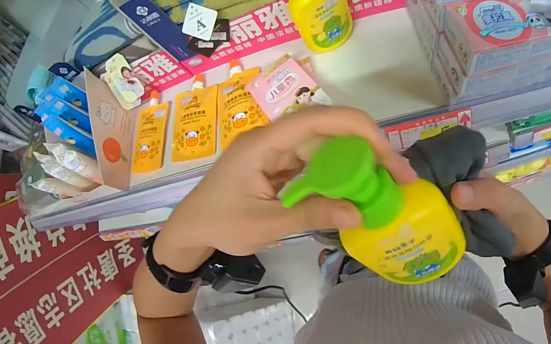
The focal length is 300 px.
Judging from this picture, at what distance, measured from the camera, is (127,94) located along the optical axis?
43.6 cm

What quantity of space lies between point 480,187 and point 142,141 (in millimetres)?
463

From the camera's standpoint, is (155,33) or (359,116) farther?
(155,33)

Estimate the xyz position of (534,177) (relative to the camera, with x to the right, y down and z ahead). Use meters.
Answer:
(1.071, 0.053, 0.930)

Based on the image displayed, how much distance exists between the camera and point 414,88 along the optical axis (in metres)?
0.315

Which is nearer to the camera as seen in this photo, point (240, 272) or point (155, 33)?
point (240, 272)

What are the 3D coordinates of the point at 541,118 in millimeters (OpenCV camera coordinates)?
(511, -95, 414)

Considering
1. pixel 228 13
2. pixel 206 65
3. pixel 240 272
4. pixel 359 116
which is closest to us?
pixel 359 116

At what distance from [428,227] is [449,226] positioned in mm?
22

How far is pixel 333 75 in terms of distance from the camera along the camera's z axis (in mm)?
359

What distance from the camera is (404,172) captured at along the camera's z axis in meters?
0.138

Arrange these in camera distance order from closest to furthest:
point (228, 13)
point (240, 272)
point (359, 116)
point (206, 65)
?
point (359, 116) → point (240, 272) → point (228, 13) → point (206, 65)

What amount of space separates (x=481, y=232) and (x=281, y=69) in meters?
0.278

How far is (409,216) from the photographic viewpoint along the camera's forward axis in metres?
0.146

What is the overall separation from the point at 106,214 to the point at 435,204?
0.579 metres

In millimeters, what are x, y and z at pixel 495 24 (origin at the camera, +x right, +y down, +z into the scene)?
(176, -123, 179)

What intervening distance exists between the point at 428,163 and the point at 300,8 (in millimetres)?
233

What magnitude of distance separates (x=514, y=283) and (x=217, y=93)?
42.6 cm

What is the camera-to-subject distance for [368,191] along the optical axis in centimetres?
13.5

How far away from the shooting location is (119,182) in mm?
447

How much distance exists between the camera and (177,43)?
38.0 centimetres

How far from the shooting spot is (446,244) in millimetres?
169

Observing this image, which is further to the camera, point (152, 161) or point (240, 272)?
point (152, 161)
